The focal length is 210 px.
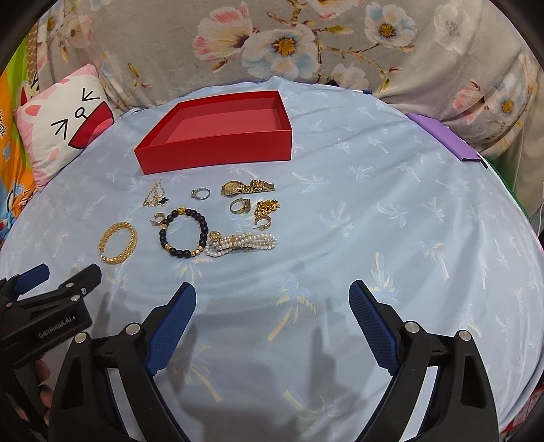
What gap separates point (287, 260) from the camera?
0.191m

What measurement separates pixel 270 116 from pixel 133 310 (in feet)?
1.407

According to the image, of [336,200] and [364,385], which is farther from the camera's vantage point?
[336,200]

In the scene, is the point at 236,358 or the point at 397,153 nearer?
the point at 236,358

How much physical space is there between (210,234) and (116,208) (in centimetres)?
17.7

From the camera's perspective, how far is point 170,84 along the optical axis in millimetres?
500

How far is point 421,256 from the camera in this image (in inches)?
7.34

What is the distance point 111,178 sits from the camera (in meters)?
0.297

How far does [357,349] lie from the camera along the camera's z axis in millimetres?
136

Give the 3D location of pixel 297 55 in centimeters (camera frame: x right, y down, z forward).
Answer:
(7.0, -50.0, 45.5)

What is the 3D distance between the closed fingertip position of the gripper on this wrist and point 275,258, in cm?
6.4

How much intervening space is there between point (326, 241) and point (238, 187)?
0.120 m

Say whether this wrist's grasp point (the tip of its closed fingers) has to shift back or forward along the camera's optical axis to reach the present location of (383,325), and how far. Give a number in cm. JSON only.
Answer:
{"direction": "back", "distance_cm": 5.8}

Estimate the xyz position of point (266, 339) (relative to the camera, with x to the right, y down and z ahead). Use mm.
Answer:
(-5, 85, 145)

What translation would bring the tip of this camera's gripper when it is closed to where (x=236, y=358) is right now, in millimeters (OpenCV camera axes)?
(-29, 61, 6)

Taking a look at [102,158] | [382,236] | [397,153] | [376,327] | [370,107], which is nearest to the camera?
[376,327]

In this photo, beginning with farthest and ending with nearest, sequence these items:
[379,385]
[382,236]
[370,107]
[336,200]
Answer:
[370,107] > [336,200] > [382,236] > [379,385]

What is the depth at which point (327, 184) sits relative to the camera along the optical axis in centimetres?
26.4

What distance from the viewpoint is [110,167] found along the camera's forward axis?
32.5 centimetres

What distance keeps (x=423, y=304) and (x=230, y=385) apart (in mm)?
183

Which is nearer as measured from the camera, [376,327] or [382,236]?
[376,327]

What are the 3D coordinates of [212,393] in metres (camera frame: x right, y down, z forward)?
(-0.045, 0.121, 0.115)

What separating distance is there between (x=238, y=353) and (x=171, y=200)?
20.1 cm

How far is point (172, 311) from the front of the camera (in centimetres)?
8.3

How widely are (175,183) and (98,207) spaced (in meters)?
0.142

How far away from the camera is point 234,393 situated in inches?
4.58

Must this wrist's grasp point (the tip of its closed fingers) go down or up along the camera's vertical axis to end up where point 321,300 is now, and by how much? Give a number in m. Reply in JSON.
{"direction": "down", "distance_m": 0.023}
